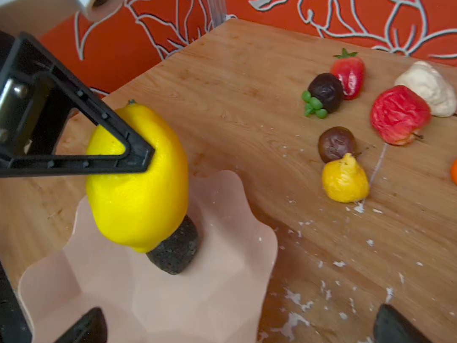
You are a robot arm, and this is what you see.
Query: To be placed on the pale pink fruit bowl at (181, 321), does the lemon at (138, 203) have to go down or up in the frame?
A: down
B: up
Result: A
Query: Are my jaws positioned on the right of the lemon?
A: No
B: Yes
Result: B
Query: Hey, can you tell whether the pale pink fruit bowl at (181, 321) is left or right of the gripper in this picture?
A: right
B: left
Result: B
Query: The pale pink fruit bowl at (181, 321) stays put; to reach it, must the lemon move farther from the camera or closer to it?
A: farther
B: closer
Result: A
